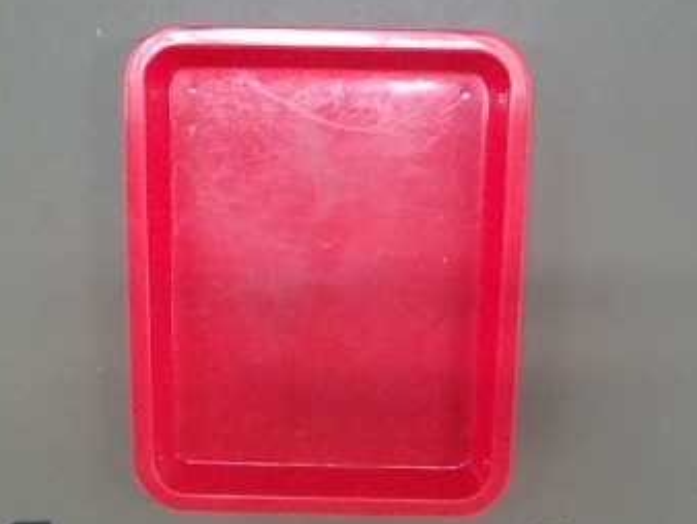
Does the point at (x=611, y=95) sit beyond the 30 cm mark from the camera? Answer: yes
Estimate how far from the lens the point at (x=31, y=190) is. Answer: That's 56.2 cm.
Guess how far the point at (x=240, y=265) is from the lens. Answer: Somewhere near 56.7 cm.
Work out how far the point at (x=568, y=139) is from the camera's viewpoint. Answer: Looks like 55.0 cm.
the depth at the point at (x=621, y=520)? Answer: Looks like 59.5 cm.
